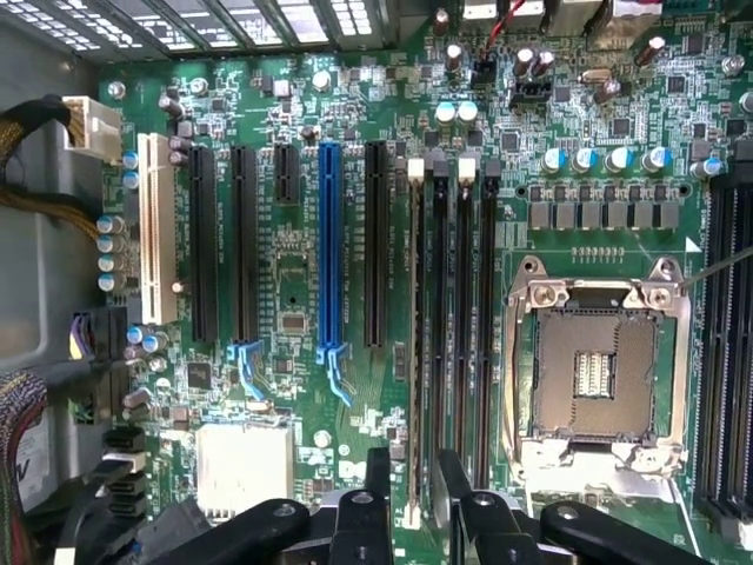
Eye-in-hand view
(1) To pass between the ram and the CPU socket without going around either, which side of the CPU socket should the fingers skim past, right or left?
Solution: left
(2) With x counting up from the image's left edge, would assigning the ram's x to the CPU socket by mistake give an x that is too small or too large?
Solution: too small
